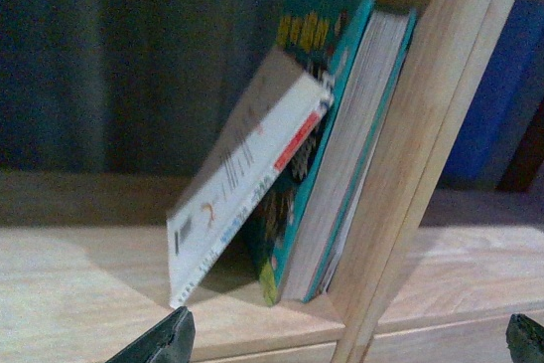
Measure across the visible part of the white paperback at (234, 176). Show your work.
True size: about 20.3 cm
Edges: (169, 274), (304, 72)
Apparent size = sqrt((304 - 169)^2 + (274 - 72)^2) = 243 px
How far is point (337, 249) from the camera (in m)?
0.35
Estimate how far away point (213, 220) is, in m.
0.32
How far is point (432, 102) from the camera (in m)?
0.25
